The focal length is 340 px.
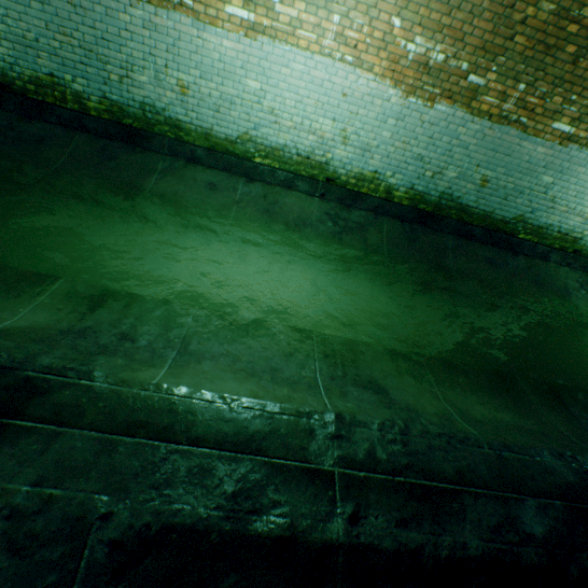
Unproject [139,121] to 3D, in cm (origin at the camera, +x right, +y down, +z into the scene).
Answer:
(-237, -266, 544)

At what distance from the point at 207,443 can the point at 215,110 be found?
194 inches

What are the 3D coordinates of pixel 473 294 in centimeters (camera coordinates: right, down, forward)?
(286, 1, 540)

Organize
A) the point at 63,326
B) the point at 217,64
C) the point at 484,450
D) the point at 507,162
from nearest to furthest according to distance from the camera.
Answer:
the point at 484,450, the point at 63,326, the point at 217,64, the point at 507,162

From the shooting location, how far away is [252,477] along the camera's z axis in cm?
200

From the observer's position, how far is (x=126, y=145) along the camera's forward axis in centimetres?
545

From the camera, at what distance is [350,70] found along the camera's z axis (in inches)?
194

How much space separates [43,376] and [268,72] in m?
4.77

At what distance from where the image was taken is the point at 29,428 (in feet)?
6.29

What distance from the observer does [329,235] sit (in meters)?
5.54

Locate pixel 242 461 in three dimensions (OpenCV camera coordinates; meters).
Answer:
(-0.31, 1.01, 2.06)

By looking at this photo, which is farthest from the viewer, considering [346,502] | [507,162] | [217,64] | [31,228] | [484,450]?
[507,162]

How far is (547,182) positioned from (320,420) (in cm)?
599

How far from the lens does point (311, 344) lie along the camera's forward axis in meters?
3.52

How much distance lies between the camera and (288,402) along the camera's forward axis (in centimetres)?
250

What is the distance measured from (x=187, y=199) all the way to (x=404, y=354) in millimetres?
3781

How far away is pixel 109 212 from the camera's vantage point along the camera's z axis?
4722mm

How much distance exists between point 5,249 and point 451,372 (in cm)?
491

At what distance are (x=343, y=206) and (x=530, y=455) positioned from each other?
4.40 meters

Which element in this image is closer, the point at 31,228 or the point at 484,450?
the point at 484,450

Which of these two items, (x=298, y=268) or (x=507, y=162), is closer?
(x=298, y=268)

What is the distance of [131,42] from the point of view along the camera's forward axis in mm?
4847

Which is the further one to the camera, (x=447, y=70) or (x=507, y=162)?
(x=507, y=162)
